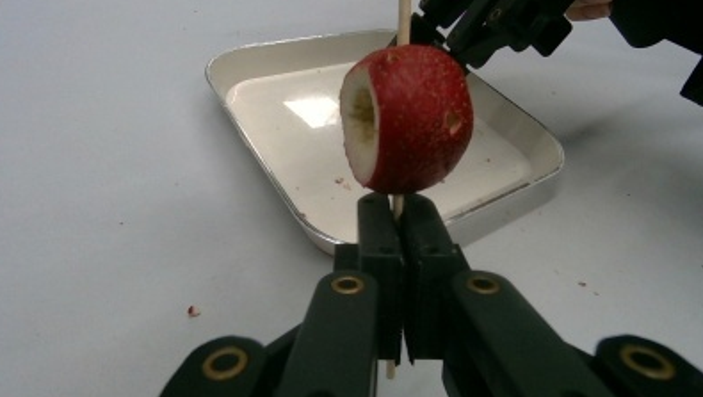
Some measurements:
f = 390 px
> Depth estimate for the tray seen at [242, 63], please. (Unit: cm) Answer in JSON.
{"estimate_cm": 21.6}
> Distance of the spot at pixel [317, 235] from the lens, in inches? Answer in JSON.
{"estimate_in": 5.4}
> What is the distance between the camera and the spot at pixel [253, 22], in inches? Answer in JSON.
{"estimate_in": 11.0}
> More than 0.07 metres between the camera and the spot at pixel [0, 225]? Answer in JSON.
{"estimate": true}
